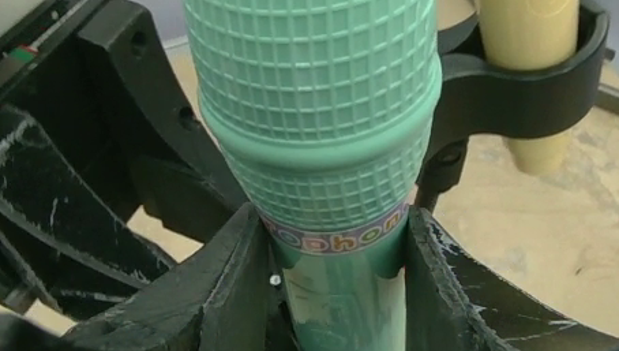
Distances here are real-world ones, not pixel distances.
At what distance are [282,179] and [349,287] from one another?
2.1 cm

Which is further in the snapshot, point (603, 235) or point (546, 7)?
point (603, 235)

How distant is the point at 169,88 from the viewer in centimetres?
19.3

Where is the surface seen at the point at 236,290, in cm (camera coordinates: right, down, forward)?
(-1.2, 1.8, 9.6)

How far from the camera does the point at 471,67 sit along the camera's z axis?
0.676ft

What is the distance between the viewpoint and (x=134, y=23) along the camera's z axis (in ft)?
0.582

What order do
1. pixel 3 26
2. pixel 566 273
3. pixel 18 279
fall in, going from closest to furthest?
pixel 3 26
pixel 18 279
pixel 566 273

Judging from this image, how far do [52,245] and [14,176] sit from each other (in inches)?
0.89

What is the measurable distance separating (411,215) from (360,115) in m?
0.045

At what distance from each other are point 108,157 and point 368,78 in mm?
141

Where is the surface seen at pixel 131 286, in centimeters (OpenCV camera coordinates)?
(-5.3, 3.3, 18.2)

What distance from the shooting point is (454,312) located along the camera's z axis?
76 mm

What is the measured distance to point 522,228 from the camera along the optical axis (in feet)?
1.763

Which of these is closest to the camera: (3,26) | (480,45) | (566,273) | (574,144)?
(3,26)

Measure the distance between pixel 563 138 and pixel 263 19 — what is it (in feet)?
0.623

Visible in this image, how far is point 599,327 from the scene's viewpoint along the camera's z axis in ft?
1.612

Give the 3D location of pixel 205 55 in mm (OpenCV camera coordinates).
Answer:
(-16, -19, 92)

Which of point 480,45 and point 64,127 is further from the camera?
point 480,45

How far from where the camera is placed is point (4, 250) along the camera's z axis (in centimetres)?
17.5

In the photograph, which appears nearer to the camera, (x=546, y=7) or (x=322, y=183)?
(x=322, y=183)

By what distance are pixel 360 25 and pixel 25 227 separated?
0.118 meters

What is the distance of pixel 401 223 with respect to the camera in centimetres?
12.4

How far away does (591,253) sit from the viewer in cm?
52.7
